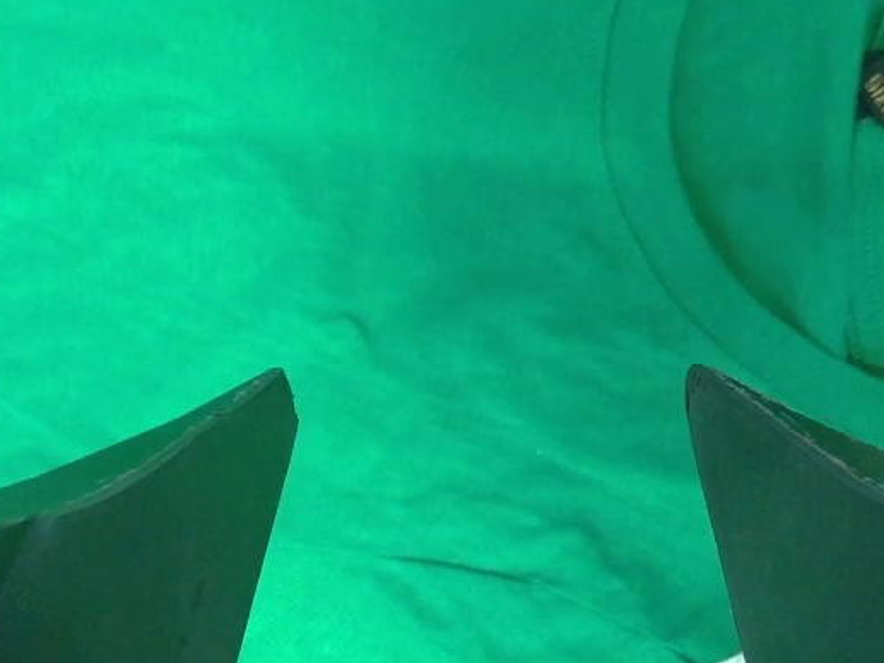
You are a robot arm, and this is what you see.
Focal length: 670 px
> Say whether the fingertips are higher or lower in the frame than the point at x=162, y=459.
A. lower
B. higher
B.
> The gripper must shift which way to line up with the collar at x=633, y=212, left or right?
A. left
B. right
B.
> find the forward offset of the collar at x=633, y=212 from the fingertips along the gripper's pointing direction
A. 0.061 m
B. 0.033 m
A.
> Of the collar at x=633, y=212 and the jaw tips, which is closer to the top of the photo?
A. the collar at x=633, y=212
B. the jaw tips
A.
